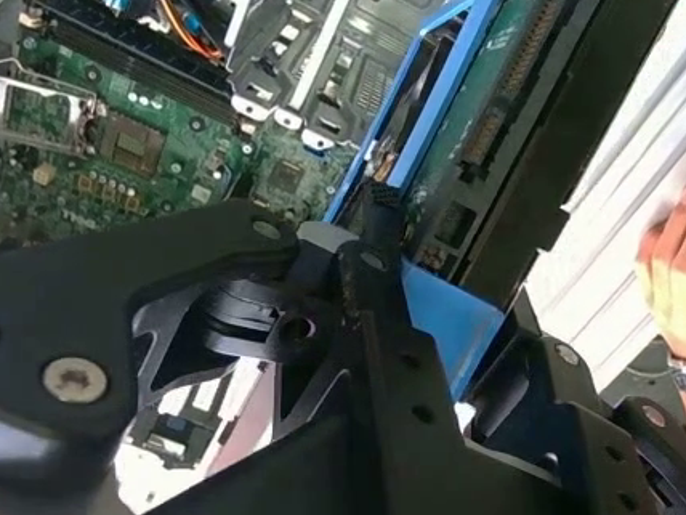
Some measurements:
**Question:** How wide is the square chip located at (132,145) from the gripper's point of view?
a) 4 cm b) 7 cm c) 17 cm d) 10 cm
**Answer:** a) 4 cm

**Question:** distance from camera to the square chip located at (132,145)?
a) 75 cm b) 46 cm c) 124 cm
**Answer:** b) 46 cm

